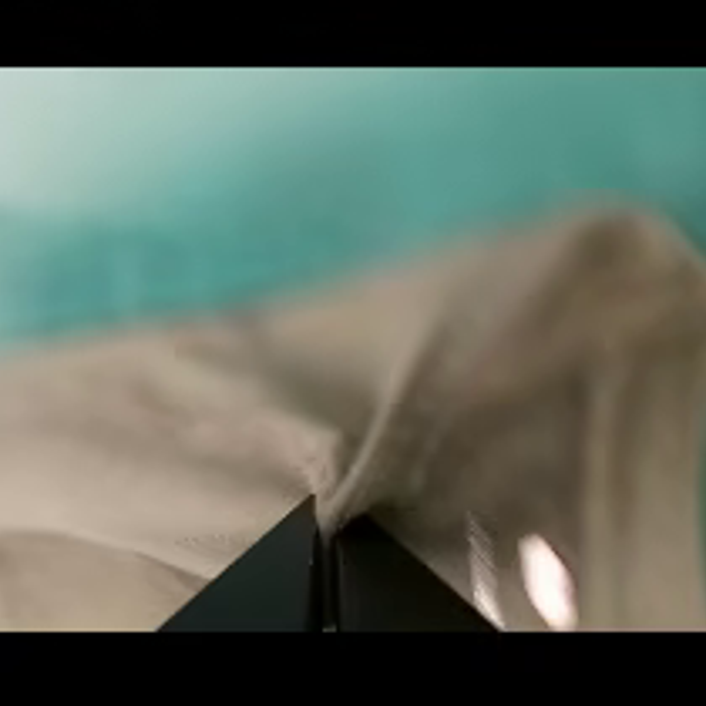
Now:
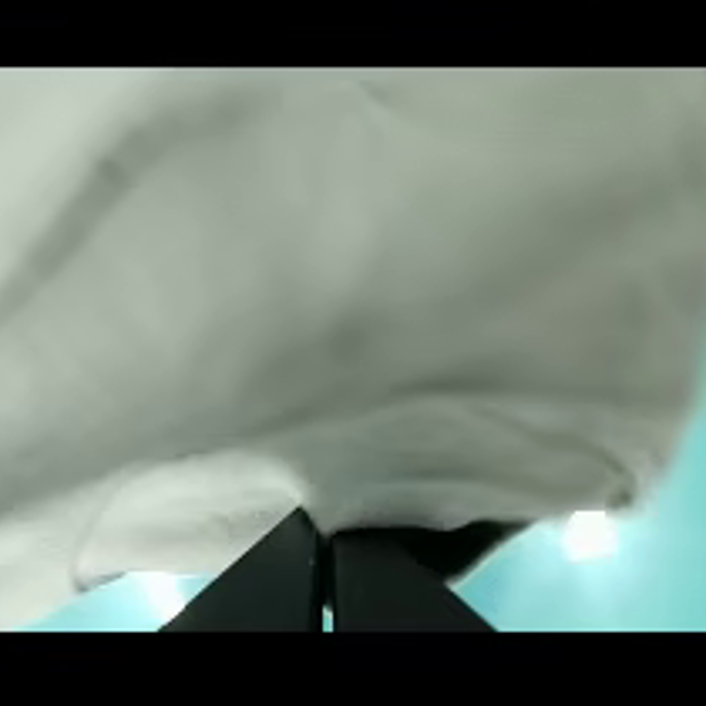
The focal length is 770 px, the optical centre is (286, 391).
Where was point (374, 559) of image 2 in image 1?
on the gripper
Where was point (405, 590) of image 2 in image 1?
on the gripper
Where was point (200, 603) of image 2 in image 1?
on the gripper
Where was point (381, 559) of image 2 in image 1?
on the gripper
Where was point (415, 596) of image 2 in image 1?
on the gripper
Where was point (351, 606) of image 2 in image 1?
on the gripper
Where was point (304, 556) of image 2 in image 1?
on the gripper
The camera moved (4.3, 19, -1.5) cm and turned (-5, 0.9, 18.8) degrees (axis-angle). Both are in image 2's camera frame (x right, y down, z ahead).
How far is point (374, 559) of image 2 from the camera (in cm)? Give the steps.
In image 1: it moves with the camera, so can't triangulate
Depth ≈ 13.0 cm
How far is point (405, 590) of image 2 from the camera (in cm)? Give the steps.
In image 1: it moves with the camera, so can't triangulate
Depth ≈ 11.8 cm
